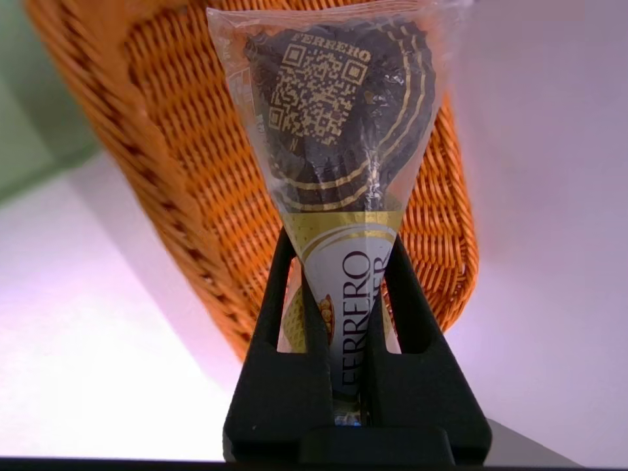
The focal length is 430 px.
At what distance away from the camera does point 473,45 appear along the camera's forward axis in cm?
25.9

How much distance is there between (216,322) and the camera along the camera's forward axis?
196 millimetres

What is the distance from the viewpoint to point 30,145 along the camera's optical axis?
20.5 centimetres

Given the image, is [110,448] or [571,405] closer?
[110,448]

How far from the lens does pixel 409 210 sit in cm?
32.5

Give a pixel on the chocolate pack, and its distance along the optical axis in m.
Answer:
[341,163], 0.080 m

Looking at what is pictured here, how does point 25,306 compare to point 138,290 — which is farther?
point 138,290

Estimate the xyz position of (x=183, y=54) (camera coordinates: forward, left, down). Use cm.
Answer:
(23.3, 7.3, -10.1)

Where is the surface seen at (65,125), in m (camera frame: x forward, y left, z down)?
(0.214, 0.129, -0.057)

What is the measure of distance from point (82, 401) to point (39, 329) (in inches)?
2.07

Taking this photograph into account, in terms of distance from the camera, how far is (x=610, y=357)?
1.075 ft

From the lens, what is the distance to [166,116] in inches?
9.14

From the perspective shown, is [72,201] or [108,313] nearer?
[72,201]

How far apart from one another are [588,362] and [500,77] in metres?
0.238

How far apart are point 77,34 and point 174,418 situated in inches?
9.49

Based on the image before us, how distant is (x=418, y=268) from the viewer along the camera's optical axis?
342 mm

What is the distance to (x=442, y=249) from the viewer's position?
0.327m

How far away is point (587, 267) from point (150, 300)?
294mm
